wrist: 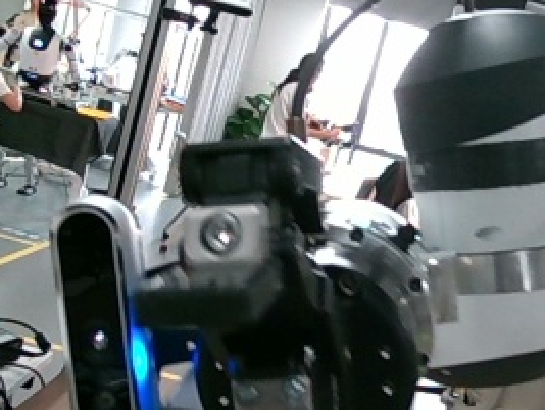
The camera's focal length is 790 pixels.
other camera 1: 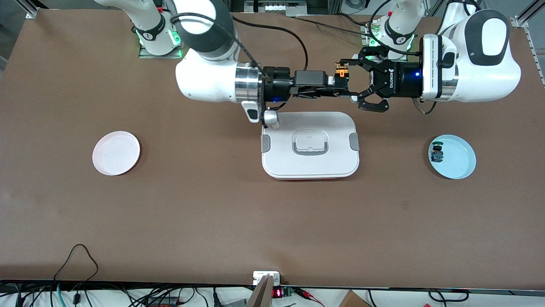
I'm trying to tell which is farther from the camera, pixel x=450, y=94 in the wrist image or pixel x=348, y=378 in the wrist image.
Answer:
pixel x=450, y=94 in the wrist image
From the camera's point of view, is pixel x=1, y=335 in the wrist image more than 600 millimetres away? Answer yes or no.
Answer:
yes
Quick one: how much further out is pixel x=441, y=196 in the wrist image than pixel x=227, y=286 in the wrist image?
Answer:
approx. 197 millimetres
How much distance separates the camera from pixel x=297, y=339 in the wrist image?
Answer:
approx. 214 millimetres
